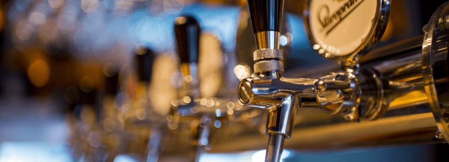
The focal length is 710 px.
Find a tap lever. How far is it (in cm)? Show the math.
Position in the image: (187, 38)
Endpoints: (185, 15), (189, 62)
Apparent size = sqrt((189 - 185)^2 + (62 - 15)^2) = 47 px
True size ≈ 5.9 cm
Depth = focal length * true size / apparent size = 710 * 5.9 / 47 = 89.1 cm
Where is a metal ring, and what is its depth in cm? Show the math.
Position in the image: (268, 65)
Endpoints: (254, 66), (283, 65)
Apparent size = sqrt((283 - 254)^2 + (66 - 65)^2) = 29 px
True size ≈ 2.7 cm
Depth = focal length * true size / apparent size = 710 * 2.7 / 29 = 66.1 cm
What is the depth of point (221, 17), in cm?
130.8
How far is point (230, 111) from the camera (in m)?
0.887
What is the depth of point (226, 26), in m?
1.267
